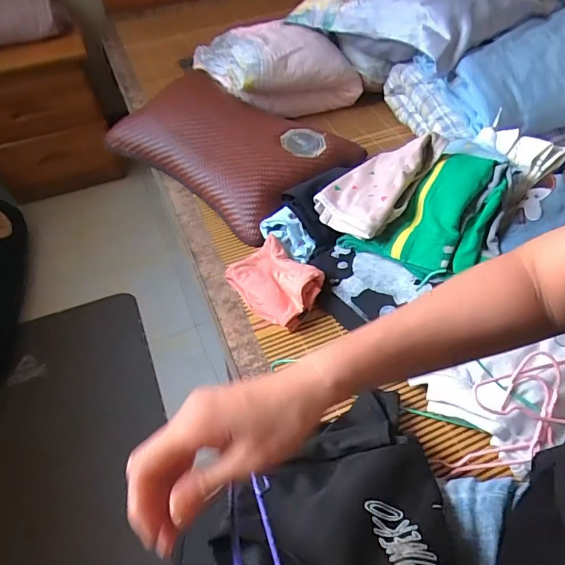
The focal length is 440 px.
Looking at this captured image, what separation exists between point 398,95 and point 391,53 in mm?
84

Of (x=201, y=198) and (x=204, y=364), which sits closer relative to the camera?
(x=201, y=198)

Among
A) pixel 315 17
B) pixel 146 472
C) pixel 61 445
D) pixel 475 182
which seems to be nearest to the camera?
pixel 146 472

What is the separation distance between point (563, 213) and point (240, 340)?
0.467m

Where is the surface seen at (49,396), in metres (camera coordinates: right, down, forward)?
(-0.636, 0.310, 1.188)

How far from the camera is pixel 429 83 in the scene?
837mm

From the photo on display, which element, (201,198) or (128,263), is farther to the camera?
(128,263)

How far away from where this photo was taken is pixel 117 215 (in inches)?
58.05

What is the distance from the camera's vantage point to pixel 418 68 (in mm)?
865

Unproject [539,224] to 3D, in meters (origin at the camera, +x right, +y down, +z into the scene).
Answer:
(0.335, -0.076, 0.568)

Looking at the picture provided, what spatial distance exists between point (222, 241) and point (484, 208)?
16.23 inches

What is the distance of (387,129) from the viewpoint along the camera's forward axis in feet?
3.144

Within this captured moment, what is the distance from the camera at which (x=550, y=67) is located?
2.581 feet

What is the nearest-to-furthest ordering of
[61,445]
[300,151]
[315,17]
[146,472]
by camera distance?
[146,472]
[300,151]
[315,17]
[61,445]

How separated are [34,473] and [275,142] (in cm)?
102.5

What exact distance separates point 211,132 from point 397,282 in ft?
1.536

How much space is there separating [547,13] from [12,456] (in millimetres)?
1638

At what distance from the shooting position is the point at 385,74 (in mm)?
931

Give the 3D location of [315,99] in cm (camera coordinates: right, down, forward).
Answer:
(7.2, -40.4, 96.4)

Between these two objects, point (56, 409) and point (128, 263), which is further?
point (128, 263)

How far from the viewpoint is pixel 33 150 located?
132.7 cm

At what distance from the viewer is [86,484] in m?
1.165

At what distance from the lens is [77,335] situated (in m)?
1.230
